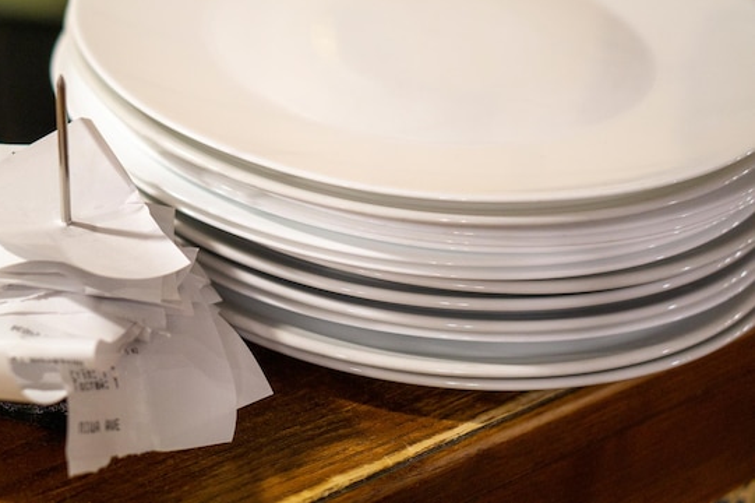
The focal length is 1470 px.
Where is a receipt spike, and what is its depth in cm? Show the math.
Location: (63, 151)
Opposite edges: (60, 76), (66, 224)
Span in pixels = sqrt((66 - 60)**2 + (224 - 76)**2) = 148 px
Real span ~ 5.4 cm
Depth = focal length * real span / span in pixels = 1470 * 5.4 / 148 = 53.6 cm
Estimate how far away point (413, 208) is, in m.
0.55
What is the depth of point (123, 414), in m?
0.53
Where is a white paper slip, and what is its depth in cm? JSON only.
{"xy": [94, 211], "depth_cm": 55.3}
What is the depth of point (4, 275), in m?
0.54
